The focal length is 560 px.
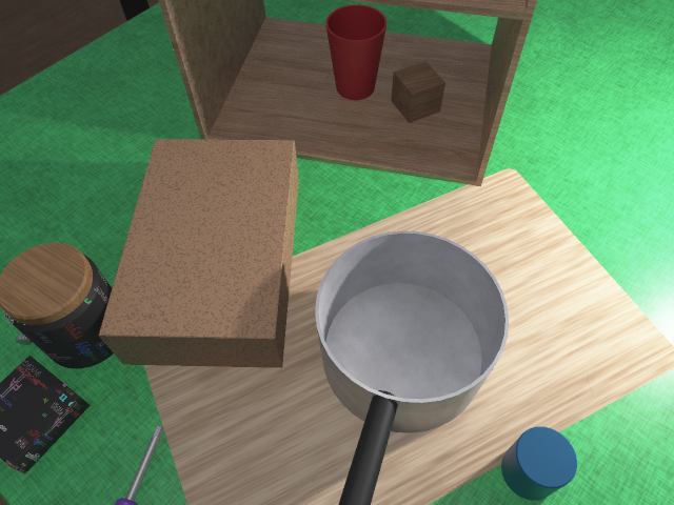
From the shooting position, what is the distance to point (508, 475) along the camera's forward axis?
0.490 m

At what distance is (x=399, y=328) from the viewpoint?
1.915 ft

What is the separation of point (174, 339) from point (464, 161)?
415mm

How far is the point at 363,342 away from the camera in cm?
57.6

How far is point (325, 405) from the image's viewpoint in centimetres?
54.4

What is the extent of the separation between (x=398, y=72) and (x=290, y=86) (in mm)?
159

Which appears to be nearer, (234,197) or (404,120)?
(234,197)

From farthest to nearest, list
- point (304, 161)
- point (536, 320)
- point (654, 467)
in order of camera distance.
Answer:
point (304, 161), point (536, 320), point (654, 467)

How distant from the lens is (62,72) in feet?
2.720

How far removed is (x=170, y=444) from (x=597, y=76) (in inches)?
29.16

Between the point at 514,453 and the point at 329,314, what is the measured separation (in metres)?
0.213

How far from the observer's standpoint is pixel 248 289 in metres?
0.536

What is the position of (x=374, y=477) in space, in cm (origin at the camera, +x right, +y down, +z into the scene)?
(2.7, 16.5, 41.0)

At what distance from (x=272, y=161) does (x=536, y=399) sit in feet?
1.220

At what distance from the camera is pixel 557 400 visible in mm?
543

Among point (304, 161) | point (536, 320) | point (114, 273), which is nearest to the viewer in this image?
point (536, 320)

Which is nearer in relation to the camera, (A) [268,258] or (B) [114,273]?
(A) [268,258]

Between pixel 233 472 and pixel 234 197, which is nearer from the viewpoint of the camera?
pixel 233 472

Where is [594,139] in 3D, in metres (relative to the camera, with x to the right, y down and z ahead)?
(0.338, -0.149, 0.735)

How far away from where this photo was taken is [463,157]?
0.711 metres

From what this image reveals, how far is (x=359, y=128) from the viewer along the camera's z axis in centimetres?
74.3

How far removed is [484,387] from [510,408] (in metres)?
0.030

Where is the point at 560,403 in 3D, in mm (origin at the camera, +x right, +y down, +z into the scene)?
(217, 146, 541)
